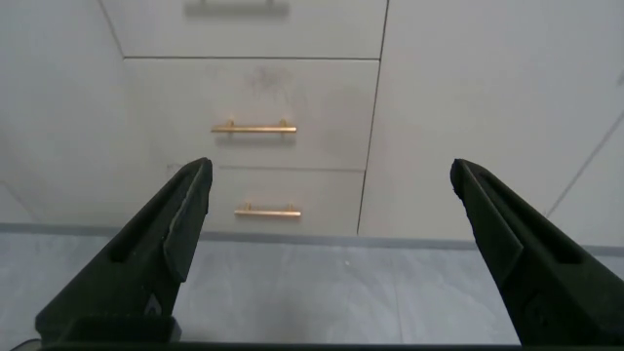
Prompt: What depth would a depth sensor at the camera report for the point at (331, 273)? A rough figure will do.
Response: about 820mm

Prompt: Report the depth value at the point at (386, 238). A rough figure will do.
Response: about 881mm

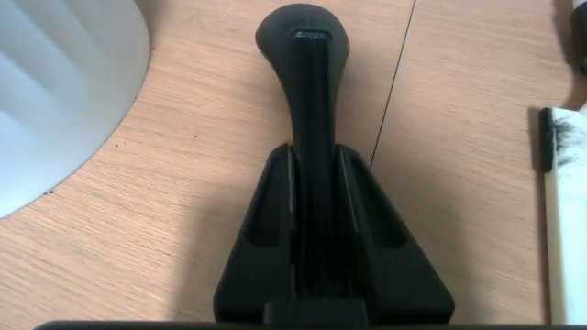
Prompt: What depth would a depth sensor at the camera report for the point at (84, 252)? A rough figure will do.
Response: about 152mm

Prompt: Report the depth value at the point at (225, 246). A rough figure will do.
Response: about 146mm

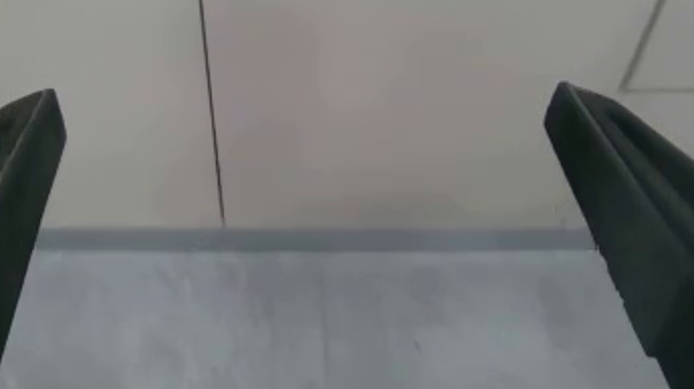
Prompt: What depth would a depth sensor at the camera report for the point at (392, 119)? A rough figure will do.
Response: about 709mm

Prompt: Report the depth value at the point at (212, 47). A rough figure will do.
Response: about 612mm

